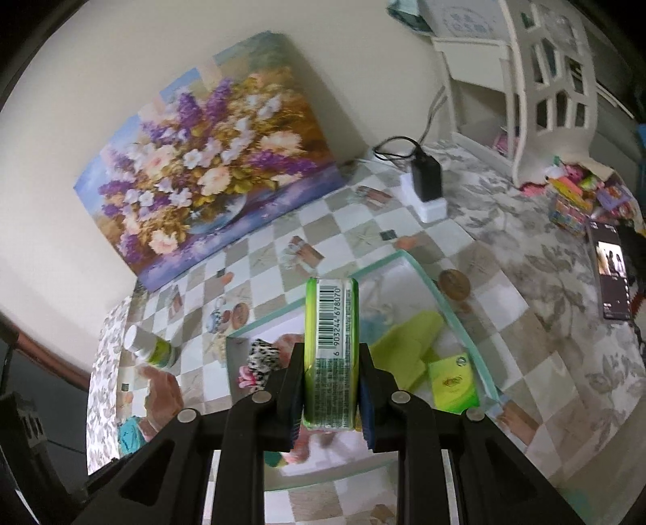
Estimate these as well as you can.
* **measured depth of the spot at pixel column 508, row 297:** 25.7 cm
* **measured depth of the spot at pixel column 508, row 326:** 24.5 cm
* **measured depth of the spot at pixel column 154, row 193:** 43.1 cm
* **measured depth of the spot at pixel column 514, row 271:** 27.8 cm
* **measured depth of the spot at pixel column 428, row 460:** 4.9 cm
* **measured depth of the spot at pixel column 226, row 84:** 33.5 cm
